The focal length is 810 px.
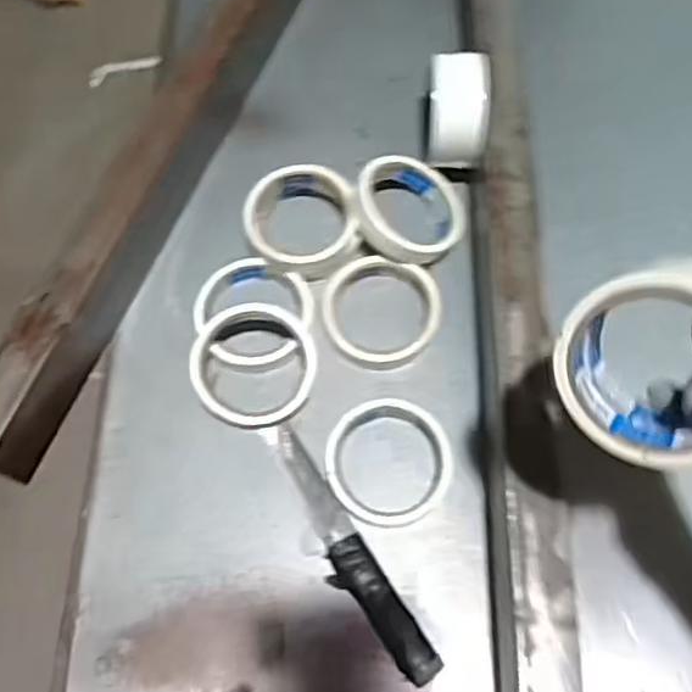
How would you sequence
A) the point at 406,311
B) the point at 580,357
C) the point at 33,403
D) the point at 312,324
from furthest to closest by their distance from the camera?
the point at 406,311
the point at 312,324
the point at 33,403
the point at 580,357

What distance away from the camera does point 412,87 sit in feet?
2.310

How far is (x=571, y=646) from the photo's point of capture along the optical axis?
484 mm

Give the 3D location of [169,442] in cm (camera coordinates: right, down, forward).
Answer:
(-13.0, 7.1, 59.8)

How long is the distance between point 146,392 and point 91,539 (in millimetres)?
110

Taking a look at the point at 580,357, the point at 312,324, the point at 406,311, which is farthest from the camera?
the point at 406,311

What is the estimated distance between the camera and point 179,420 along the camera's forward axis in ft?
1.978

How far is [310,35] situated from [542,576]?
502 mm

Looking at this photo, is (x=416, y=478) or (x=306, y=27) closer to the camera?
(x=416, y=478)

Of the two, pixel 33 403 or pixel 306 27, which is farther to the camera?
pixel 306 27

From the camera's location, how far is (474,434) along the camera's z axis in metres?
0.606

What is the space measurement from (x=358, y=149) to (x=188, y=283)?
189mm

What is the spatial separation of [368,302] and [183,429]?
0.661 ft

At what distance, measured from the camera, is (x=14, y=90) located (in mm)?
1555

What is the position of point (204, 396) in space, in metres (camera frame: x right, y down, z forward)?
(-0.105, 0.037, 0.603)

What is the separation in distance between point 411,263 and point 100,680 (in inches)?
14.61

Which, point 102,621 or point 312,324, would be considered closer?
point 102,621

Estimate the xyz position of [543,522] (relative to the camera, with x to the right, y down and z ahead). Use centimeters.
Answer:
(12.4, 11.0, 51.3)

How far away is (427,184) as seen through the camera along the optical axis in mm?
672

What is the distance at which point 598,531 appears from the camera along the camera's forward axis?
58.1 centimetres

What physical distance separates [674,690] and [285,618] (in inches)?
10.34

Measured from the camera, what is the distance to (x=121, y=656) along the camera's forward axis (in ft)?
1.790

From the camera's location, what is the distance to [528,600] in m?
0.493
